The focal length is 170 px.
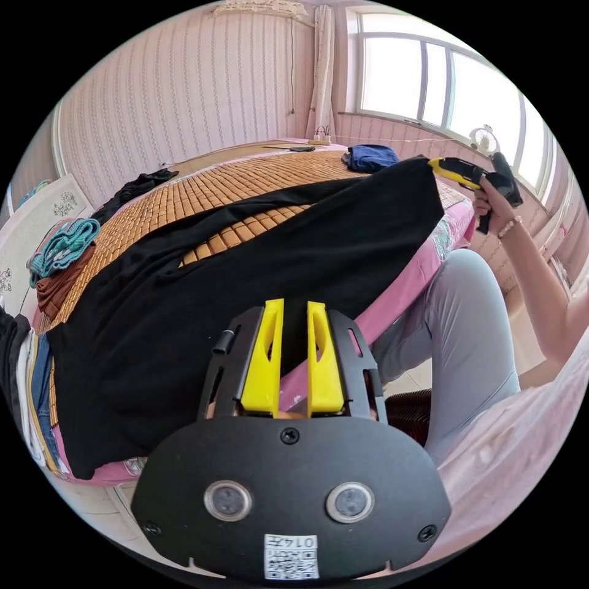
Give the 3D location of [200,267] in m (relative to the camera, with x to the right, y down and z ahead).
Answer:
(-0.165, -0.057, 0.265)

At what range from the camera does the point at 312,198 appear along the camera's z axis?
0.444 m

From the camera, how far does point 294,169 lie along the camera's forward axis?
0.699 meters

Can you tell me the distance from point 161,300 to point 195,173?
1.130 metres

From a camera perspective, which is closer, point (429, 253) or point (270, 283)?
point (270, 283)

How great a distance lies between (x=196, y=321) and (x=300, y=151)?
1499 millimetres

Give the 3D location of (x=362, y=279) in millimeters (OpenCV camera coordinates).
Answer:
(105, -35, 266)

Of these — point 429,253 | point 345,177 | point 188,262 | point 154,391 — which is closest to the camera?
point 154,391

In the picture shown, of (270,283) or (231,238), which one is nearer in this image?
(270,283)

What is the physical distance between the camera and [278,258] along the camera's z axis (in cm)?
27.5

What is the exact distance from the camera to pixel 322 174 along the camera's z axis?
2.111 feet

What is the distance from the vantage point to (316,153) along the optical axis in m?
1.044

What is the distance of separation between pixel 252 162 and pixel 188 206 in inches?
25.67

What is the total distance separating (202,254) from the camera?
30.7 cm

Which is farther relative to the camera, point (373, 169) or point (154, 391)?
point (373, 169)

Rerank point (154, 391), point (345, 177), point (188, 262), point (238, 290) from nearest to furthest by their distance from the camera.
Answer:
point (154, 391), point (238, 290), point (188, 262), point (345, 177)

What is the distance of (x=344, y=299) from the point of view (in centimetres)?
24.9

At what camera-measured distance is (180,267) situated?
26.2 cm

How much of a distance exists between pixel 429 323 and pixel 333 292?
15.76 inches

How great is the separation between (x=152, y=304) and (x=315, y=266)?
0.269 meters

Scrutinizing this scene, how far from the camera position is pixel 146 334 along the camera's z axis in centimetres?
19.1

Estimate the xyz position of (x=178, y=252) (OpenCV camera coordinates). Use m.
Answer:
(-0.236, -0.096, 0.287)

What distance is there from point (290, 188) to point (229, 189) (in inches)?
11.21
